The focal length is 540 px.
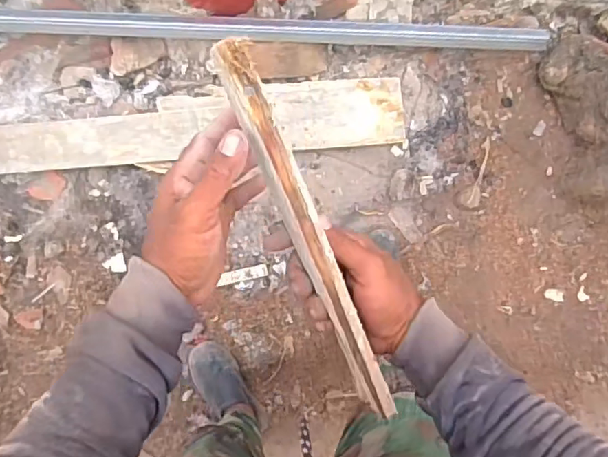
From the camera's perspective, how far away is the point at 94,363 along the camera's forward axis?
373mm

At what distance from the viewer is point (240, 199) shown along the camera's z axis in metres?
0.504

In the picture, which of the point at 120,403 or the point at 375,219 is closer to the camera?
the point at 120,403

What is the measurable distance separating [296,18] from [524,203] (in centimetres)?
75.2

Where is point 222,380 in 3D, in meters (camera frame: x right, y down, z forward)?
(-0.194, 0.361, 1.279)

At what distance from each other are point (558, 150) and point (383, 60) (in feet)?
1.736

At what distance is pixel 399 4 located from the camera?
1294 millimetres

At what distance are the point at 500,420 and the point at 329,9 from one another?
107.1 cm

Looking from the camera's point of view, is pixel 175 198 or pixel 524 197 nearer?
pixel 175 198

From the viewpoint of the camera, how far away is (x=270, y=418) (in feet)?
4.500

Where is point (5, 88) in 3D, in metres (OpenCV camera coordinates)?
(-0.698, -0.328, 1.258)

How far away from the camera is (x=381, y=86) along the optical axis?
1.298 metres

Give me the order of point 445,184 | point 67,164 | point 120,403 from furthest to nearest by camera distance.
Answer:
point 445,184 → point 67,164 → point 120,403

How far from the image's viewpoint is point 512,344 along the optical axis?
1.415 meters

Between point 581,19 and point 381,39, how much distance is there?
569 millimetres

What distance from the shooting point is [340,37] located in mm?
1250

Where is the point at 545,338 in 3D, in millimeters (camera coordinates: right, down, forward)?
(648, 294, 1441)

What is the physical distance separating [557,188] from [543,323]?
360mm

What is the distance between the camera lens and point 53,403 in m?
0.367

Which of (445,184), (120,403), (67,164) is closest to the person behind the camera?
(120,403)

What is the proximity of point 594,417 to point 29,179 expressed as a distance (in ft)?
5.195

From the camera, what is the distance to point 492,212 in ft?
4.572
